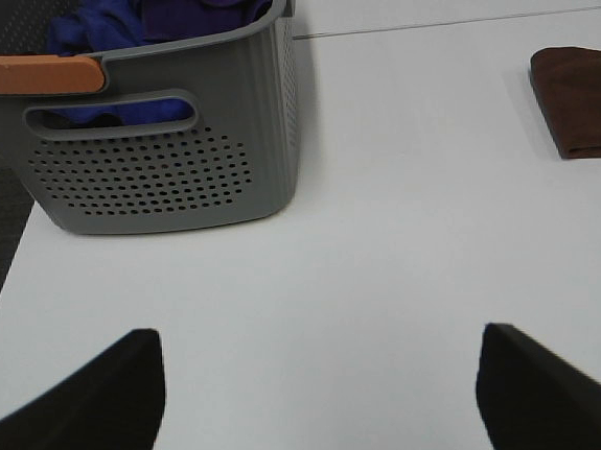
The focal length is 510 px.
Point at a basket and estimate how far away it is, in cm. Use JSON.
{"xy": [214, 167], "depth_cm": 42.3}
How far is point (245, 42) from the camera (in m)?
0.35
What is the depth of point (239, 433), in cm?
35.6
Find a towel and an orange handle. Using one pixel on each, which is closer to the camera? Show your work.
Towel: at (596, 94), depth ≈ 56.6 cm
Orange handle: at (10, 73), depth ≈ 34.0 cm
Compare the depths: 34.0 < 56.6
Answer: orange handle
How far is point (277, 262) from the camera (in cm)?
45.2
